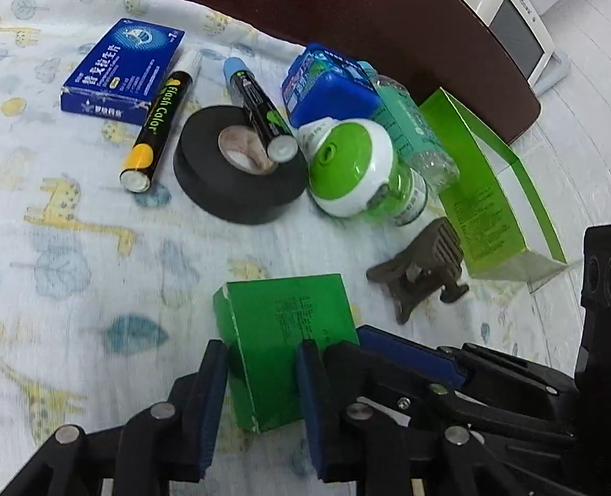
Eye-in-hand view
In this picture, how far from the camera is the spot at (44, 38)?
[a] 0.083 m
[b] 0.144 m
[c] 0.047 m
[b] 0.144 m

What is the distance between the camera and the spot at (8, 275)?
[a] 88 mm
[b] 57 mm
[a] 88 mm

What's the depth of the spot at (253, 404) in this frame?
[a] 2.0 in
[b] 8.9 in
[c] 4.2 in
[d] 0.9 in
[c] 4.2 in

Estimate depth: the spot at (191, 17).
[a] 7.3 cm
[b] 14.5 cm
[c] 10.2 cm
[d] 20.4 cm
[d] 20.4 cm

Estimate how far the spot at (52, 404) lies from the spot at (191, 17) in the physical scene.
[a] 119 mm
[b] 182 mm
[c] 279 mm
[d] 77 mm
[c] 279 mm

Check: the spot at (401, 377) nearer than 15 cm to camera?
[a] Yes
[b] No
[a] Yes

